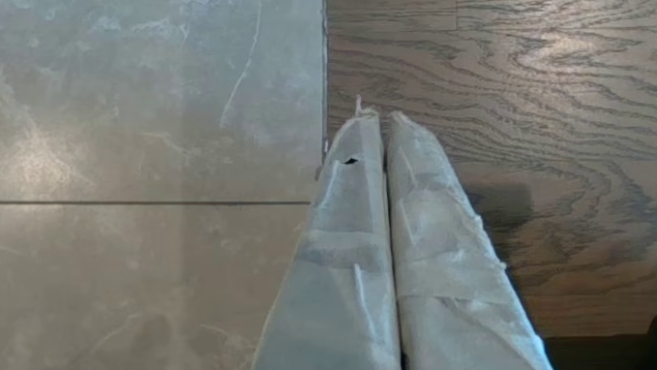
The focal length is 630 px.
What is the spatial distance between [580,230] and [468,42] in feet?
0.69

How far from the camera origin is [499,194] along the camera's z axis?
60.7 centimetres

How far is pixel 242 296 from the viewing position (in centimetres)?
61.4

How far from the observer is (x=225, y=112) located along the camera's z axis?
61.8 centimetres

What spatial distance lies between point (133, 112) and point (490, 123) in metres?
0.35

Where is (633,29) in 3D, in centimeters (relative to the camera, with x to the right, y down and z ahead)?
(29.5, -15.0, 59.7)

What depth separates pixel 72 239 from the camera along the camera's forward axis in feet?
2.05

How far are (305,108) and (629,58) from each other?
316 millimetres

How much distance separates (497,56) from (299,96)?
19.7 centimetres

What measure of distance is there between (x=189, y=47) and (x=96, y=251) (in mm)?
223

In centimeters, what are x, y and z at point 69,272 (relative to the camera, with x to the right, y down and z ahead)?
(-25.7, 8.7, 62.4)

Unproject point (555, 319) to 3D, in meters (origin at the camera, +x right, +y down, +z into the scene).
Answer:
(0.220, 0.129, 0.606)

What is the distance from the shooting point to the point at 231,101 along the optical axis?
618 mm

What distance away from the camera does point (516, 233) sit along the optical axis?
60.7 centimetres

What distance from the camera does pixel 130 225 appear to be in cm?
62.0

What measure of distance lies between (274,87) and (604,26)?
32.5 cm

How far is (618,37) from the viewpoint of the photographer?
1.962 ft

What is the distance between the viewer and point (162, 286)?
0.62 metres
